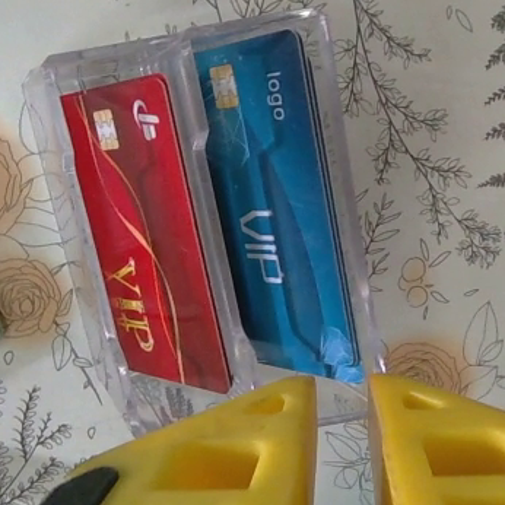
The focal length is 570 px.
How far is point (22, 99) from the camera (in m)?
0.175
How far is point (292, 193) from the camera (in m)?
0.141
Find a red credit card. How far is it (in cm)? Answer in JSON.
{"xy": [123, 133], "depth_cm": 15.0}
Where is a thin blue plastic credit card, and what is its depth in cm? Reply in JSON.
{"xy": [266, 153], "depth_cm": 14.2}
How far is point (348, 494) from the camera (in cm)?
21.7
